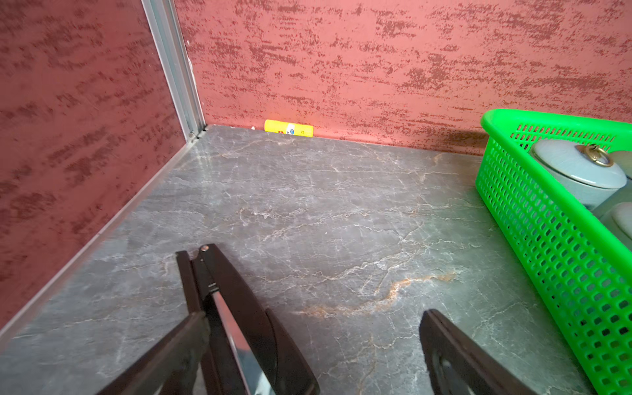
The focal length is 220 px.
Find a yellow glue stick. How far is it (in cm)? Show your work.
Pixel: (275, 126)
Opposite edges: (264, 125), (313, 132)
Span in the image = √((313 - 264)² + (132 - 125)²) = 49 px
True span ≈ 9.7 cm
Depth = focal length × true span / span in the image = 220 × 9.7 / 49 = 43.6 cm
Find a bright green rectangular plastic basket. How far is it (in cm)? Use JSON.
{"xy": [576, 261], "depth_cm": 18.0}
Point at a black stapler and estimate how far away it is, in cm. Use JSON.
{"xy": [231, 336], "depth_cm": 15.9}
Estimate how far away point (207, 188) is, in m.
0.304
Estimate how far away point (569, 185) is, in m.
0.226
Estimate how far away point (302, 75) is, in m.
0.396
